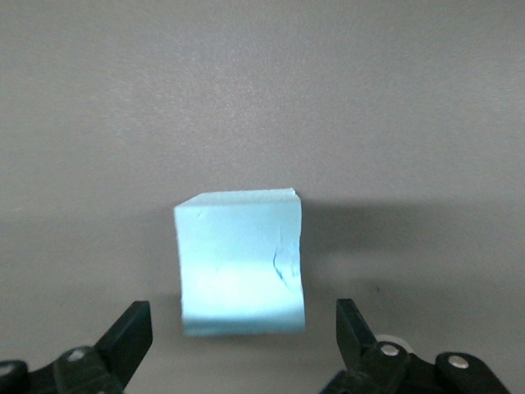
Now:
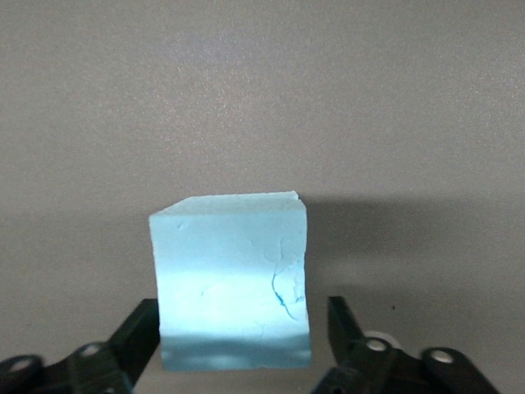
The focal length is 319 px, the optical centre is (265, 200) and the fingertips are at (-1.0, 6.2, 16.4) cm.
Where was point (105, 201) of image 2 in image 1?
[129, 196]
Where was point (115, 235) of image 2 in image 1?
[137, 226]
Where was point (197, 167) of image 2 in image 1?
[208, 168]
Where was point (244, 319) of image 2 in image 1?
[252, 292]
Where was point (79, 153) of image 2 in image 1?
[107, 155]
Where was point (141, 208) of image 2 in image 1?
[160, 202]
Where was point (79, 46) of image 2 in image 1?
[108, 63]
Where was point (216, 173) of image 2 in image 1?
[225, 173]
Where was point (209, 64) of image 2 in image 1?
[219, 79]
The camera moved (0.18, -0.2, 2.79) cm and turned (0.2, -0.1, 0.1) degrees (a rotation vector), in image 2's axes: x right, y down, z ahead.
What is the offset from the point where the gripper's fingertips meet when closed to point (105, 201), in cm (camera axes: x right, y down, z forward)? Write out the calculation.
Same point in image 1: (129, 196)
Lens distortion: small
Without the rotation = (129, 196) rotated by (-0.2, 0.1, -0.1) degrees = (130, 197)
Shift in x = 130 - 105 = 25 px
Pixels from centre = 130 - 265 = -135 px
Depth = (focal length * move right - pixels from centre * move ahead) / shift = (319 * 0.18 - (-135) * 2.79) / 25 = (57.42 - (-376.65)) / 25 = 434.07 / 25 = 17.4 cm
Right of the camera = (x - centre x) * depth / focal length = (105 - 265) * 17.4 / 319 = -8.7 cm
Down from the camera = (y - centre y) * depth / focal length = (201 - 200) * 17.4 / 319 = 0.1 cm
Offset = (right, down, depth) - fingertips = (-8.7, 0.1, 17.4) - (-1.0, 6.2, 16.4) = (-7.7, -6.1, 1.0) cm
Between the fingers? no
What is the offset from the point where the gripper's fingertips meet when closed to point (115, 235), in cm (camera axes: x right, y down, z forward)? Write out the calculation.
Same point in image 1: (137, 226)
Lens distortion: small
Without the rotation = (137, 226) rotated by (-0.2, 0.1, -0.1) degrees = (138, 227)
Shift in x = 138 - 115 = 23 px
Pixels from centre = 138 - 265 = -127 px
Depth = (focal length * move right - pixels from centre * move ahead) / shift = (319 * 0.18 - (-127) * 2.79) / 23 = (57.42 - (-354.33)) / 23 = 411.75 / 23 = 17.9 cm
Right of the camera = (x - centre x) * depth / focal length = (115 - 265) * 17.9 / 319 = -8.4 cm
Down from the camera = (y - centre y) * depth / focal length = (235 - 200) * 17.9 / 319 = 2.0 cm
Offset = (right, down, depth) - fingertips = (-8.4, 2.0, 17.9) - (-1.0, 6.2, 16.4) = (-7.4, -4.2, 1.5) cm
Between the fingers? no
